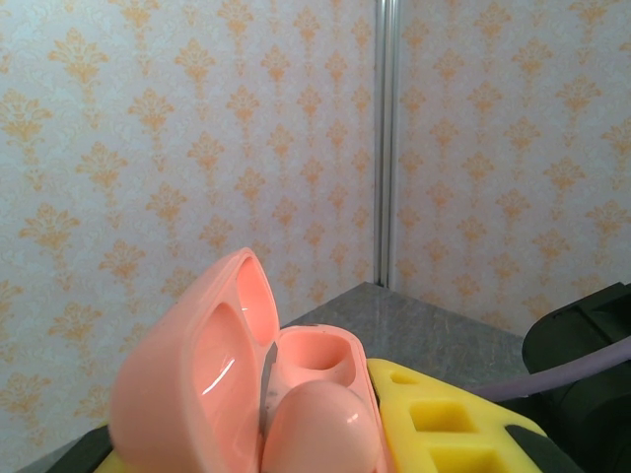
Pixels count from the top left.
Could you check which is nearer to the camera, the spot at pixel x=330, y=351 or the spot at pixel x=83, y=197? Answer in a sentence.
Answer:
Weighing the spot at pixel x=330, y=351 against the spot at pixel x=83, y=197 for camera distance, the nearer is the spot at pixel x=330, y=351.
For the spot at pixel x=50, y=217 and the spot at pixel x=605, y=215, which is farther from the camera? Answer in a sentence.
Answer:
Given the spot at pixel x=50, y=217 and the spot at pixel x=605, y=215, the farther one from the lens is the spot at pixel x=605, y=215.
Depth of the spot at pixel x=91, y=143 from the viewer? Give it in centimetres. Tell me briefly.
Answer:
The spot at pixel x=91, y=143 sits 45.5 centimeters from the camera.
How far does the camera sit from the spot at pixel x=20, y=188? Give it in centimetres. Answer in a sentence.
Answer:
The camera sees the spot at pixel x=20, y=188 at a depth of 41.6 centimeters.
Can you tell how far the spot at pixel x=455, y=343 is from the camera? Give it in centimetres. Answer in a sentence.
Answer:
From the viewpoint of this photo, the spot at pixel x=455, y=343 is 67.4 centimeters away.
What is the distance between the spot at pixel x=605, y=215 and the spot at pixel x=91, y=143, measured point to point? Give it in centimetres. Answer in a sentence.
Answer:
The segment joining the spot at pixel x=605, y=215 and the spot at pixel x=91, y=143 has a length of 74.0 centimeters.
